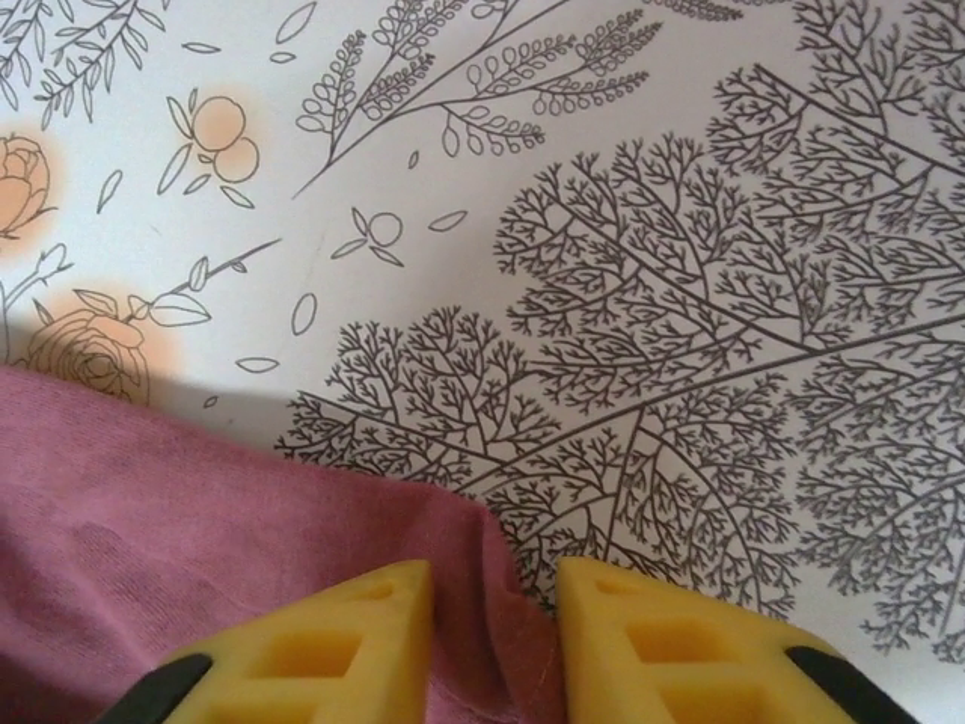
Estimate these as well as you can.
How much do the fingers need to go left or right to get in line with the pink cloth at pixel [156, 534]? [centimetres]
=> Around 5.5 cm to the left.
